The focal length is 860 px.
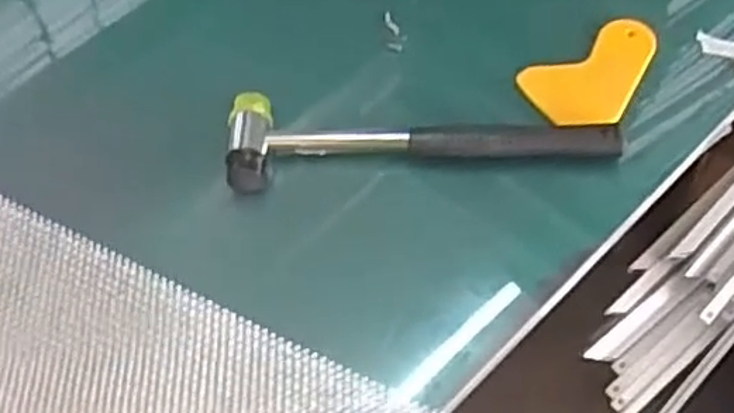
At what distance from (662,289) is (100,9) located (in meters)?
0.96

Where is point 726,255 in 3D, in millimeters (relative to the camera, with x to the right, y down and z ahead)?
(285, 39, 677)

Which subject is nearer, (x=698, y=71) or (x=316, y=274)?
(x=698, y=71)

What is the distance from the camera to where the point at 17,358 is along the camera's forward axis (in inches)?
19.36

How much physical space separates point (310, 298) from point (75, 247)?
63.5 cm

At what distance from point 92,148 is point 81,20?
353 millimetres

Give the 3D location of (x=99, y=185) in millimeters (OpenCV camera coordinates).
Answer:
(-321, -25, 1044)

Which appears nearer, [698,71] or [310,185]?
[698,71]

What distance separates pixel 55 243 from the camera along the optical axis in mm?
516

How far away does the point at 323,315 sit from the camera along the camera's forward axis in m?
1.14

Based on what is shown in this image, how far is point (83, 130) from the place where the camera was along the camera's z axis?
102.5cm

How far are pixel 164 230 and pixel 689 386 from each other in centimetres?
65.7

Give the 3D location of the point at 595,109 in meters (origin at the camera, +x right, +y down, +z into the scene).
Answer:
(0.147, -0.062, 0.552)

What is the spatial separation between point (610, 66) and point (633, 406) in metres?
0.28

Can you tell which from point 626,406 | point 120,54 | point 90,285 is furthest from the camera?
point 120,54

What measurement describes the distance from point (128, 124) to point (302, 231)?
254mm

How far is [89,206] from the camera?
103.8 centimetres

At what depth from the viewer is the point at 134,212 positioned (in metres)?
1.06

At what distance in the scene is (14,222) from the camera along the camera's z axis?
516 mm

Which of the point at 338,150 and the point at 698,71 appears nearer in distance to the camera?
the point at 338,150

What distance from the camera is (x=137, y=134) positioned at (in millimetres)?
1054

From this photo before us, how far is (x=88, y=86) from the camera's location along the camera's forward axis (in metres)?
1.02

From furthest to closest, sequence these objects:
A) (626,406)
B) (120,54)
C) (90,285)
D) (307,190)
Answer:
(307,190), (120,54), (626,406), (90,285)
